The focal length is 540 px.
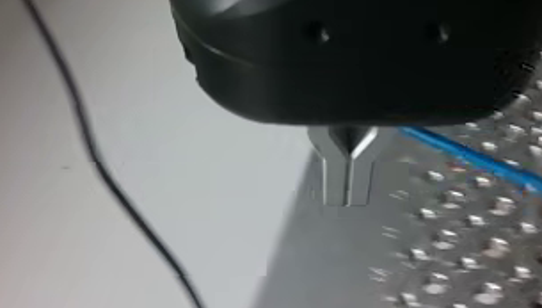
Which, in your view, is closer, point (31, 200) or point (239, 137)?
point (239, 137)

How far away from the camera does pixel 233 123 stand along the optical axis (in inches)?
12.21

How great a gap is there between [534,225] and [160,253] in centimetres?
17.3

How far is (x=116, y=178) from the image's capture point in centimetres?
31.1

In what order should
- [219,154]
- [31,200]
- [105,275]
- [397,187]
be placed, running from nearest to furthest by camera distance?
[397,187] < [105,275] < [219,154] < [31,200]

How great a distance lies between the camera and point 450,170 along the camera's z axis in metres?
0.243

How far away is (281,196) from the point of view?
0.876 ft

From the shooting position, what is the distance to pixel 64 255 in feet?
0.957

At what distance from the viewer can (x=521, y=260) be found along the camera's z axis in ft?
0.684

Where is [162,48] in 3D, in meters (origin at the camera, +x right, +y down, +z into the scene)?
(-0.073, -0.071, 0.376)

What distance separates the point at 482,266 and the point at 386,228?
0.043m

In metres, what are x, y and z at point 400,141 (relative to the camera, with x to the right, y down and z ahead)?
(0.063, -0.006, 0.261)

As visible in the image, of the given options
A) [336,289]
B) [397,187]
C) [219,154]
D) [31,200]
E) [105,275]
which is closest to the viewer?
[336,289]

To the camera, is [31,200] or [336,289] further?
[31,200]

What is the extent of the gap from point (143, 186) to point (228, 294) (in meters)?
0.090

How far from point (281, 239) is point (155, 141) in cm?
11.3

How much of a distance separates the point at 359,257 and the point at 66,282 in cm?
15.2

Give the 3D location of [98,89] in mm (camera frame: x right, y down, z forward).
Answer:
(-114, -42, 369)

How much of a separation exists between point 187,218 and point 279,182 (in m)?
0.051

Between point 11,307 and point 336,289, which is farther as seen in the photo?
point 11,307

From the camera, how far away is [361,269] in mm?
225

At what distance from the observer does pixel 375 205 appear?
0.243 metres

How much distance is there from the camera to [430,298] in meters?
0.210
